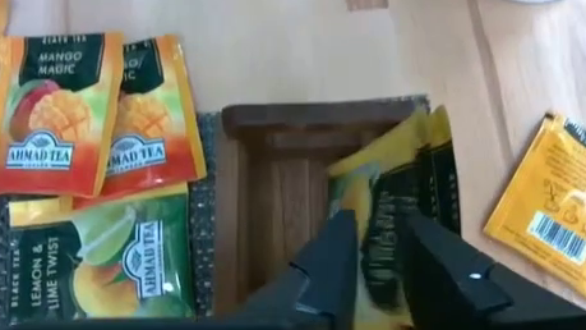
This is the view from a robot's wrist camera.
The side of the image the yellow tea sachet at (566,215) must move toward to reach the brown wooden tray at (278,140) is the left.
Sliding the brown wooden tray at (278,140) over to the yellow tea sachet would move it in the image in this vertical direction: down.
